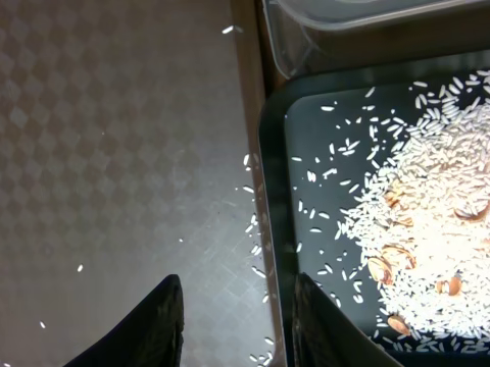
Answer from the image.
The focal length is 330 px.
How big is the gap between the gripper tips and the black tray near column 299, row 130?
Looks like 4.7 inches.

